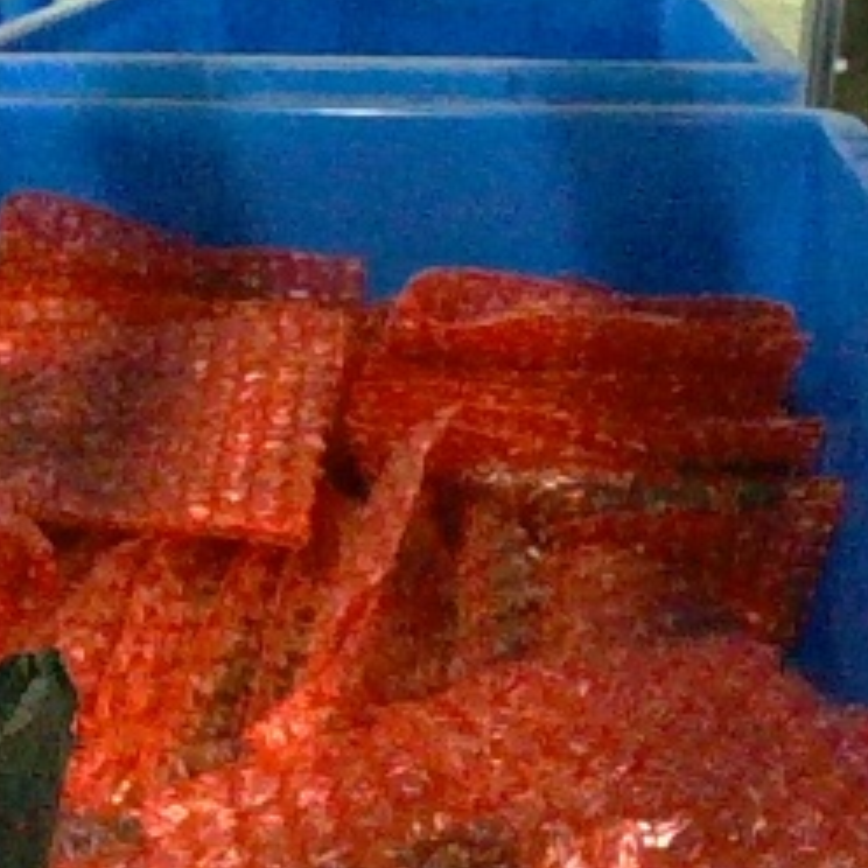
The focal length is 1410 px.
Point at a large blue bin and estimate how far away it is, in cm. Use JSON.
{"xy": [239, 26], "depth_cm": 98.1}
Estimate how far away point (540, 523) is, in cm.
43.0
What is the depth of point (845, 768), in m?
0.26
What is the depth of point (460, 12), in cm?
97.7
